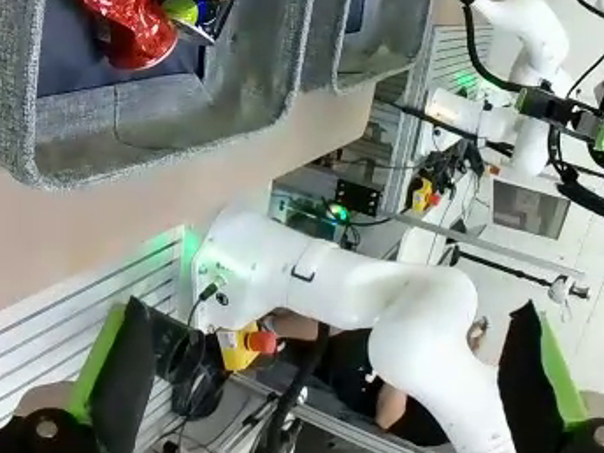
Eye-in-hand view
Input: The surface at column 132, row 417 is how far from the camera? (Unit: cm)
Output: ~13.1 cm
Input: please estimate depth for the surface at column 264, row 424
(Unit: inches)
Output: ~47.5 in
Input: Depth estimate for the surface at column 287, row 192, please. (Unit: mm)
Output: ~2661 mm
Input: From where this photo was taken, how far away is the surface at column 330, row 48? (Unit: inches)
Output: ~23.0 in
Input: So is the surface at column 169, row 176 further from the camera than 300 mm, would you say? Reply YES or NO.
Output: YES
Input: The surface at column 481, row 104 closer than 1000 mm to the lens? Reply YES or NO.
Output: NO
